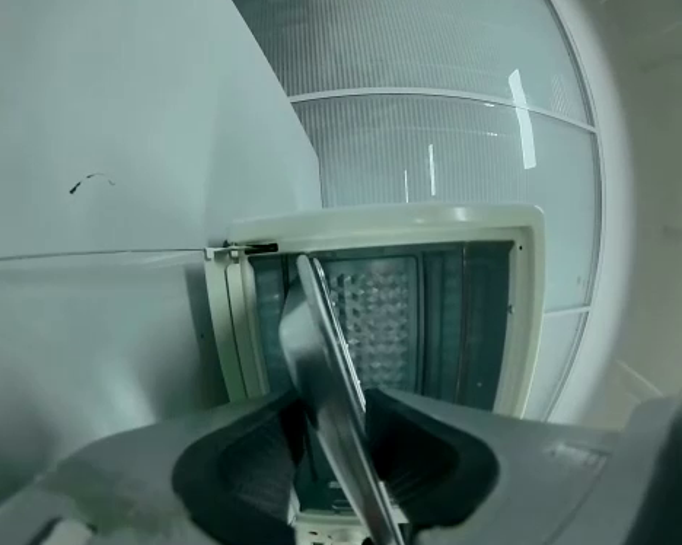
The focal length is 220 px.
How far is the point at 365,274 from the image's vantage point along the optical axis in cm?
38.3

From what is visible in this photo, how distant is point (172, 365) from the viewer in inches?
4.25

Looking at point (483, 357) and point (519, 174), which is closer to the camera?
point (483, 357)

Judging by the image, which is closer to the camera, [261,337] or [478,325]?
[261,337]

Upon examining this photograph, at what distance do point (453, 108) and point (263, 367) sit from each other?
1.158 metres

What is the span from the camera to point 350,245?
153 mm

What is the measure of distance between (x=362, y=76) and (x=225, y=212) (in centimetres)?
101.5

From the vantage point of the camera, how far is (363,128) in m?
0.828

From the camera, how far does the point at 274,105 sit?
0.316 metres

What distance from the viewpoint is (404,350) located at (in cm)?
39.4

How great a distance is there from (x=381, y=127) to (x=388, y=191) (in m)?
0.279

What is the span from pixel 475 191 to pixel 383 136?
460 mm

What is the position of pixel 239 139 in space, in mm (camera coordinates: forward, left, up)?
(206, 109, 148)

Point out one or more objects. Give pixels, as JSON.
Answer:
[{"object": "tray", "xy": [322, 340]}]

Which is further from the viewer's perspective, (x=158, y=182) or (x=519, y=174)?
(x=519, y=174)

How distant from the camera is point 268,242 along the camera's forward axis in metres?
0.152

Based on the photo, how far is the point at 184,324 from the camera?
0.123 m

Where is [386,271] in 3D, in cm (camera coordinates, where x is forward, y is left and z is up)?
(38.0, -8.0, 0.1)
